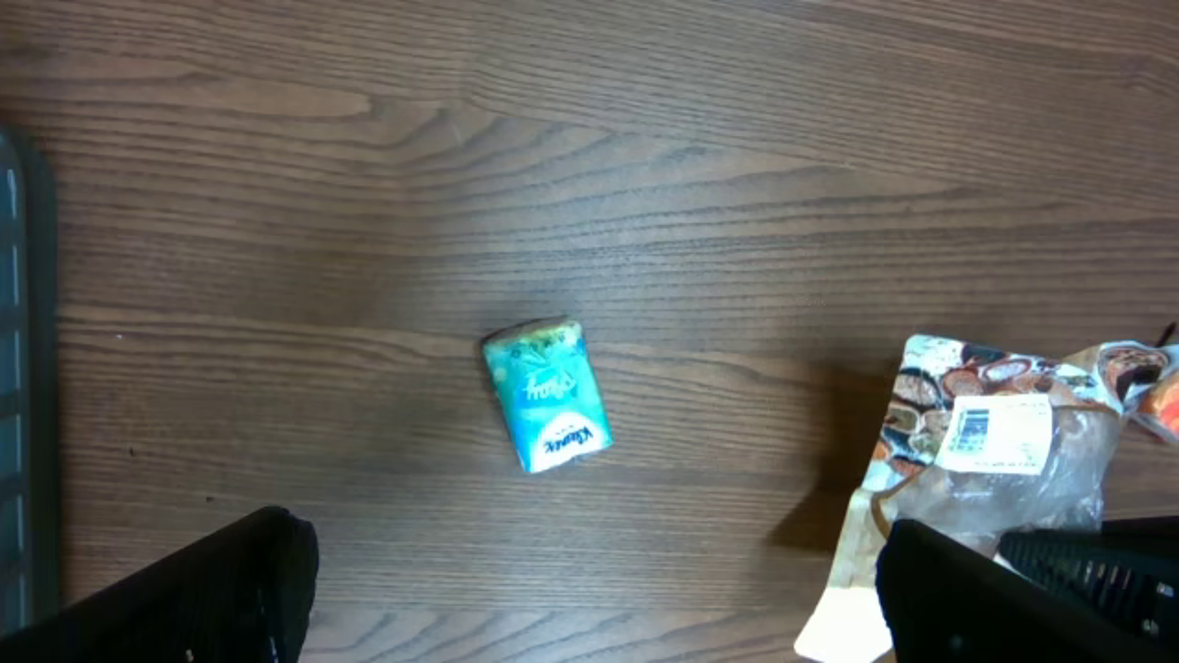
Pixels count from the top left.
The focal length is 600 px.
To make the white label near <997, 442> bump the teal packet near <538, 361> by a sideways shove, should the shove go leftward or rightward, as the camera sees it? leftward
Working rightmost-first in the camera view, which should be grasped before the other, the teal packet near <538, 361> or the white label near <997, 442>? the white label
